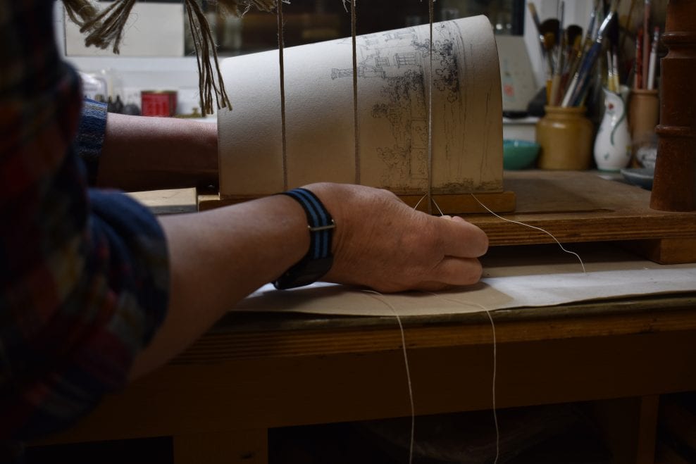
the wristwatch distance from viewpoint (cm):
77.2
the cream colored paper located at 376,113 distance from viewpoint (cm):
89.1
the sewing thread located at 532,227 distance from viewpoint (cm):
88.0
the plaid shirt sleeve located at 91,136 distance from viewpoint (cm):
95.0
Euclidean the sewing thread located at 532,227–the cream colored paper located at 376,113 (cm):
16.2
